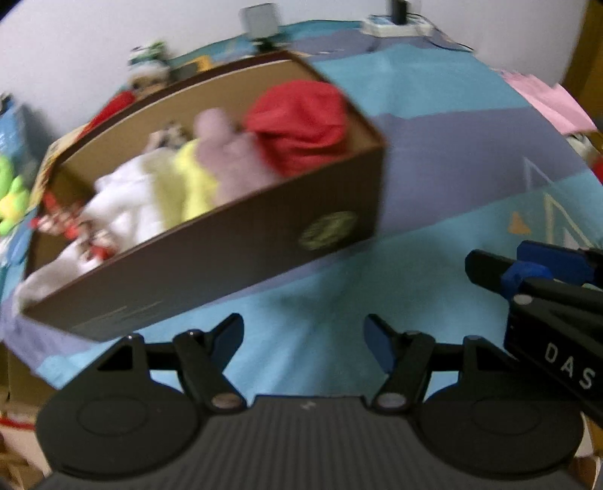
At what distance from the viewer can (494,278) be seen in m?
0.116

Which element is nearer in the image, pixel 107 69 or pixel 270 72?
pixel 270 72

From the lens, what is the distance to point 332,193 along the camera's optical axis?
0.179 metres

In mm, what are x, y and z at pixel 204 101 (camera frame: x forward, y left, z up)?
(278, 125, 173)

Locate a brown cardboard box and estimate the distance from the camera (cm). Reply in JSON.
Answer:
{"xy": [234, 244], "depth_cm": 18.0}

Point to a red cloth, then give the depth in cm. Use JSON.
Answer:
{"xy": [302, 124], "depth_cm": 19.1}

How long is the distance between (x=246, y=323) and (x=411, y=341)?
16.2 centimetres

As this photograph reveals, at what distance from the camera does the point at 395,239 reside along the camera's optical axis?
0.252 metres

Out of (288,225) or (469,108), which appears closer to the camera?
(288,225)

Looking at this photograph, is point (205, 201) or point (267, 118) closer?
point (267, 118)

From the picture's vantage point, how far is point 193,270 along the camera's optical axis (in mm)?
185

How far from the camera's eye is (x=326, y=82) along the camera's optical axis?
0.681ft

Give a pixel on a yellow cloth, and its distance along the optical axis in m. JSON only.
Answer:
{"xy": [189, 184], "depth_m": 0.240}

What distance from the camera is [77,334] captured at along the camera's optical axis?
18.7 centimetres

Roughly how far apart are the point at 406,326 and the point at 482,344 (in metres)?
0.138

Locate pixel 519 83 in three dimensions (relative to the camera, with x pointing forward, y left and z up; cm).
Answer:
(54.2, -61.9, 49.2)

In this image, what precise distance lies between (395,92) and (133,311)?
436 mm

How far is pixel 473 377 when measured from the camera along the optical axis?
62mm

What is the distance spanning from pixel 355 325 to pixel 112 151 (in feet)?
1.097

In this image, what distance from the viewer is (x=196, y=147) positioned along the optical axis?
0.233 metres

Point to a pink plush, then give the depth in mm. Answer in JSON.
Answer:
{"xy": [234, 161], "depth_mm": 223}
